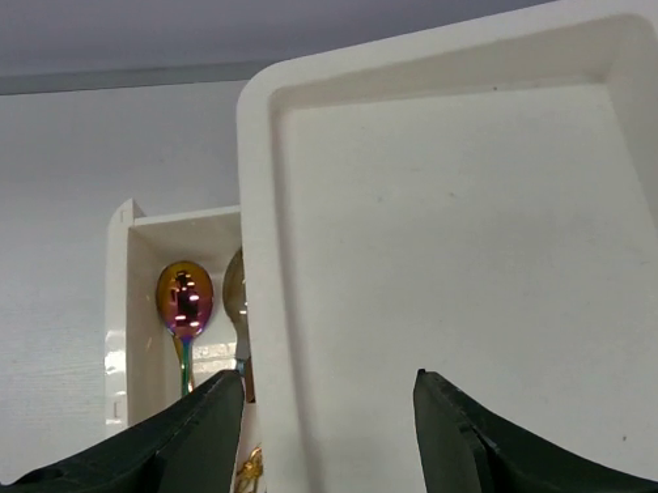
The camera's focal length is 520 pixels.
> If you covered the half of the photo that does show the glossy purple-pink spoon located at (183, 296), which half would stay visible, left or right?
Right
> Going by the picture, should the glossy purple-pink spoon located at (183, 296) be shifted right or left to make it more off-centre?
Left
